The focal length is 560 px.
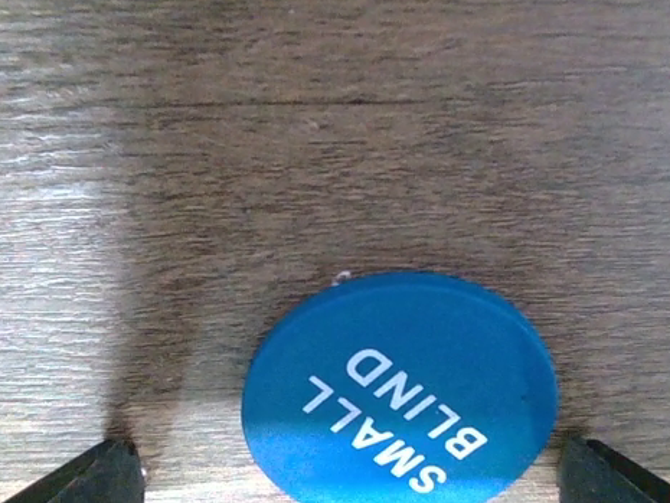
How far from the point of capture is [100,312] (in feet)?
0.266

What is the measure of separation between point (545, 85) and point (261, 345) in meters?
0.051

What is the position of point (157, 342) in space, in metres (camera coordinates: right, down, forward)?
(-0.026, 0.014, 0.084)

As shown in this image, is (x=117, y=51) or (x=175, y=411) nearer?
(x=117, y=51)

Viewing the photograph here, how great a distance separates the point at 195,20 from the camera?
6.5cm

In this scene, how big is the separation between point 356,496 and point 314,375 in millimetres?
26

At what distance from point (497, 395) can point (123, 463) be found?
0.059m

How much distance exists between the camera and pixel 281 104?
0.069 m

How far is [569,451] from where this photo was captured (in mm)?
89

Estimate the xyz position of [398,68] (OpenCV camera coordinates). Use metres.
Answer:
(0.007, -0.022, 0.067)

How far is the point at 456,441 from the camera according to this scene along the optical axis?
0.088 m

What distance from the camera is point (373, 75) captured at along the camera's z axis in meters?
0.067

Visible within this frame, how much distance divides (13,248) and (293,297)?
3.9cm

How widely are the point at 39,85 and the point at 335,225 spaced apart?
4.0 cm

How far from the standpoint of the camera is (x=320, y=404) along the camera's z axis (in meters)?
0.085

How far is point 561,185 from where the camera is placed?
2.89 inches

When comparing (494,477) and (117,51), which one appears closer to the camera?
(117,51)

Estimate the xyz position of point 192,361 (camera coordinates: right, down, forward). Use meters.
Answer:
(-0.022, 0.017, 0.085)

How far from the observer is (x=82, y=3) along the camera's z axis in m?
0.064

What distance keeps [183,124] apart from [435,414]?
55mm
